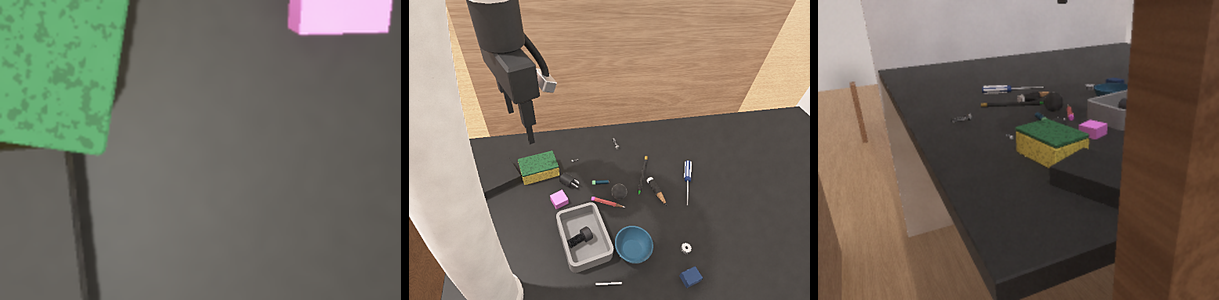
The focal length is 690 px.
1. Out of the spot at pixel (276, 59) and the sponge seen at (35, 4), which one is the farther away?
The spot at pixel (276, 59)
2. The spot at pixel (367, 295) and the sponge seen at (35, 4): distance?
0.200 m
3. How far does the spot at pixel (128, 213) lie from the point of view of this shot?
0.299 m
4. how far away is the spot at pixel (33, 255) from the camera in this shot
0.272 m
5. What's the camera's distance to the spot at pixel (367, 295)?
0.326 m
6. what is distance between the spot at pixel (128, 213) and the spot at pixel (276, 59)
0.089 m
